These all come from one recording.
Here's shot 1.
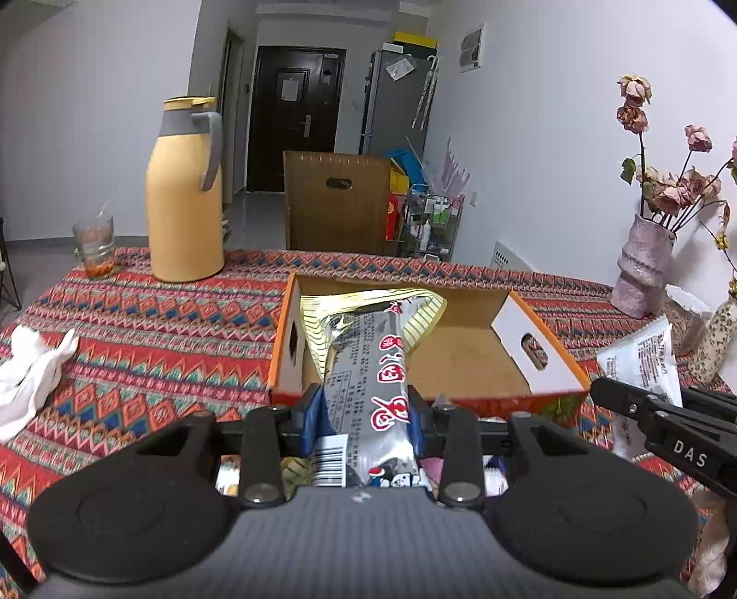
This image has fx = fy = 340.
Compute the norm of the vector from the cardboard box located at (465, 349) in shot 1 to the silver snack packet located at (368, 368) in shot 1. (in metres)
I'd say 0.357 m.
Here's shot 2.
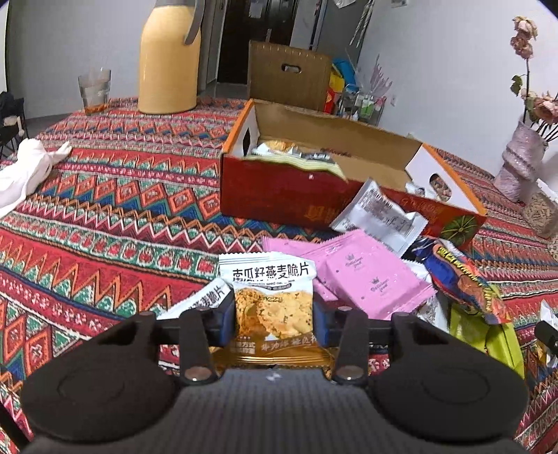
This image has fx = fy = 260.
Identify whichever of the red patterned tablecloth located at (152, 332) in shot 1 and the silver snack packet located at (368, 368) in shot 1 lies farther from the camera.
The red patterned tablecloth, it's more distant.
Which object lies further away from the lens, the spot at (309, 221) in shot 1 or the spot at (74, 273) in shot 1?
The spot at (309, 221) in shot 1 lies farther out.
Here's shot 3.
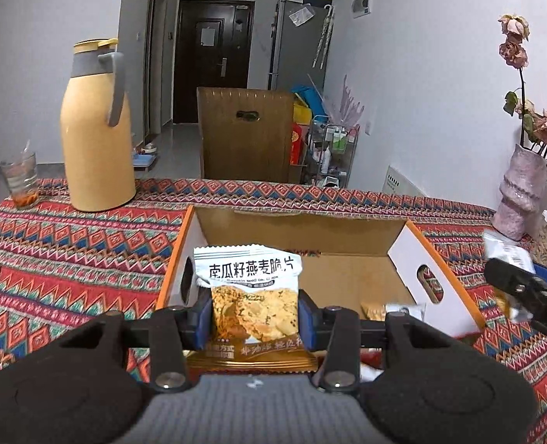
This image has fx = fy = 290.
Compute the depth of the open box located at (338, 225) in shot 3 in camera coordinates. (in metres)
It's 0.419 m away.
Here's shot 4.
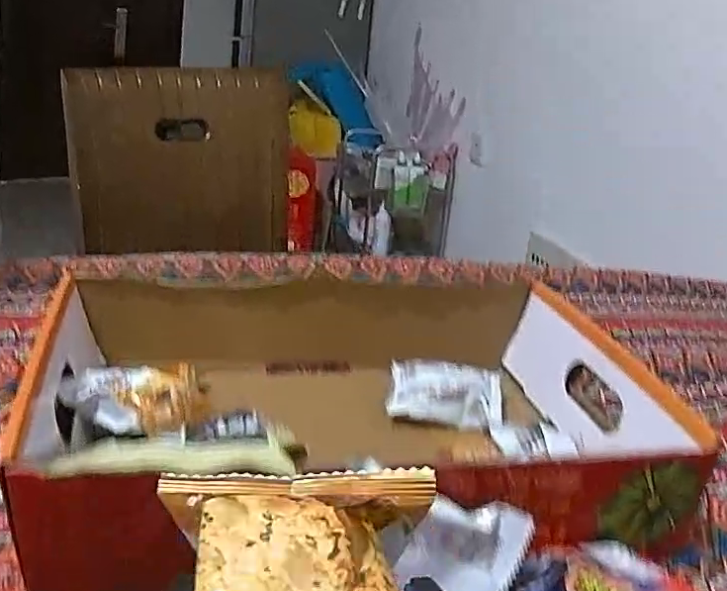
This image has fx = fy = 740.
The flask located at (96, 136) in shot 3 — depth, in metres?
The camera is 0.407 m from the flask located at (96, 136) in shot 3.
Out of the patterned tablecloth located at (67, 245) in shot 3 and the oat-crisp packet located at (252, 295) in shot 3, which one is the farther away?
I'd go with the patterned tablecloth.
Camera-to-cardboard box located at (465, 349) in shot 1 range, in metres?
About 0.474 m from the camera.
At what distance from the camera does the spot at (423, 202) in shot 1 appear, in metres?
I'd estimate 2.066 m.
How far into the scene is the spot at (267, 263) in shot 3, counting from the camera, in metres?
Roughly 0.155 m.
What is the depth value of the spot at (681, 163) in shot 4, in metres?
It's about 1.248 m away.
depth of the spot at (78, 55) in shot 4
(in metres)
Roughly 4.412 m.
